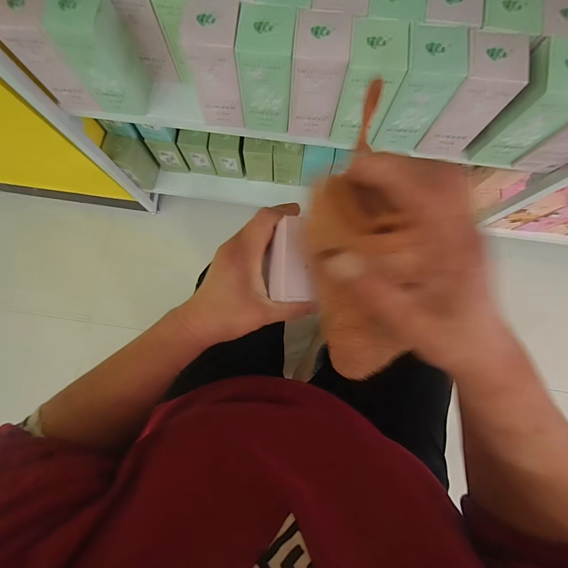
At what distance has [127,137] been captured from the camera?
2.163ft

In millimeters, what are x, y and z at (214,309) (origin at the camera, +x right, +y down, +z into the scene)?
(-58, 20, 255)

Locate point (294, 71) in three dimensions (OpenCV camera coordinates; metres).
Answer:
(0.010, -0.246, 0.364)

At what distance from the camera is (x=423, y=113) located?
0.41 meters

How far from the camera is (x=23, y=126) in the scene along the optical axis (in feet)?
3.18

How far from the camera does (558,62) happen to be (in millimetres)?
346

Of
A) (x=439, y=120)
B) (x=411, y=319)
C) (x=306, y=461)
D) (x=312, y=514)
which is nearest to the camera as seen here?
(x=411, y=319)

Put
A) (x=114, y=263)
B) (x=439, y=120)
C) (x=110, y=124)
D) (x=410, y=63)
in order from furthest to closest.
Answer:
(x=114, y=263)
(x=110, y=124)
(x=439, y=120)
(x=410, y=63)

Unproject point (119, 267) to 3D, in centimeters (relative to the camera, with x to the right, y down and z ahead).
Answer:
(-58.1, -6.0, 107.9)

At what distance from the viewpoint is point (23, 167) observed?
0.98 m

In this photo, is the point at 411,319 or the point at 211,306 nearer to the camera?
the point at 411,319

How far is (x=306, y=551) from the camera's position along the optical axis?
182 mm

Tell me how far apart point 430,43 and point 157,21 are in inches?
12.95

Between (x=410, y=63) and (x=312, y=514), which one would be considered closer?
(x=312, y=514)

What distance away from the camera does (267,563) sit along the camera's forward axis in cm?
17.6

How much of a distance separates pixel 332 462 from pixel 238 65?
0.41 meters

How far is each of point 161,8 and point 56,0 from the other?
11.3cm

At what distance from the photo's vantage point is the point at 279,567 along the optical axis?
17.5 centimetres

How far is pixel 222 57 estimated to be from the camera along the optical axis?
357mm

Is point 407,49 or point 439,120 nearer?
point 407,49

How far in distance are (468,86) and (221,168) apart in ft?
1.66

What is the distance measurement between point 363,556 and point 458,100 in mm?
449

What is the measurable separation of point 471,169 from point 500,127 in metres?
0.24
